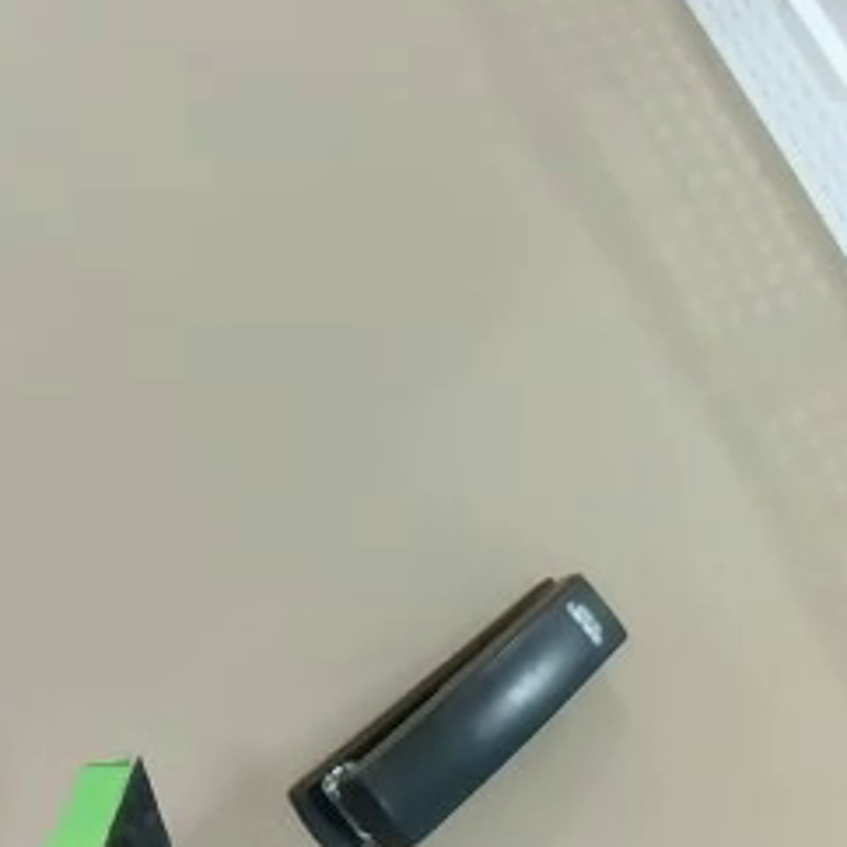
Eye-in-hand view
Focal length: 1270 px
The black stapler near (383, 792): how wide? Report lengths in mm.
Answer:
36
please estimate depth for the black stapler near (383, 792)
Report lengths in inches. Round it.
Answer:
14
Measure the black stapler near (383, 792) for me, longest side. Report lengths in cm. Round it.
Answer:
12
